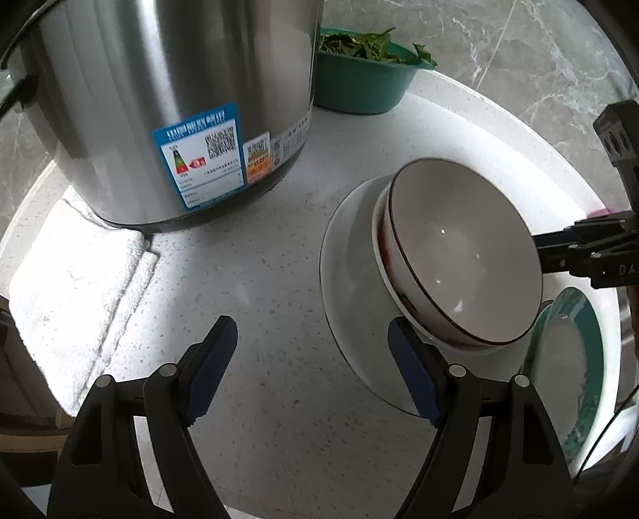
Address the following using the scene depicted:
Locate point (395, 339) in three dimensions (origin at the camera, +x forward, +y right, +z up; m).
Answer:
(0.099, 0.036, -0.035)

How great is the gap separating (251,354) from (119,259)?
10.5cm

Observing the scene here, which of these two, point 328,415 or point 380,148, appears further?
point 380,148

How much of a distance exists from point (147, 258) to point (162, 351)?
63 millimetres

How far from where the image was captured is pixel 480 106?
0.903 feet

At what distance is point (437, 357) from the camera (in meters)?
0.077

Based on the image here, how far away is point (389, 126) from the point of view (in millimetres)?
235

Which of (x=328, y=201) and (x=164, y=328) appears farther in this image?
(x=328, y=201)

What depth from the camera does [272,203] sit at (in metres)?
0.174

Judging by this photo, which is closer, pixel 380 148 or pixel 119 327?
pixel 119 327

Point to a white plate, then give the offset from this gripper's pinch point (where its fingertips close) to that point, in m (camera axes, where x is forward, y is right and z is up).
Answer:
[347,275], offset (0.023, 0.022, 0.024)

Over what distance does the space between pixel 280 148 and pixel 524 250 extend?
18.7cm

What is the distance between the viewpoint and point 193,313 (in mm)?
134

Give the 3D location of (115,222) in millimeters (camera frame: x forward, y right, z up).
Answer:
(126, -132, 24)

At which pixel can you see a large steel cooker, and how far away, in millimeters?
(159, 104), 71 millimeters

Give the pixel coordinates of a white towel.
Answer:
(76, 288)

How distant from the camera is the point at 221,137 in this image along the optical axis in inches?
4.15

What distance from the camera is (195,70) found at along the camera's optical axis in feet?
0.223

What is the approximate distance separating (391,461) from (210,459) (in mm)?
107

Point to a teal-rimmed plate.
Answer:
[575, 355]

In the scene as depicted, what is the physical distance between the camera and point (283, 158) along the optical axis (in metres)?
0.158
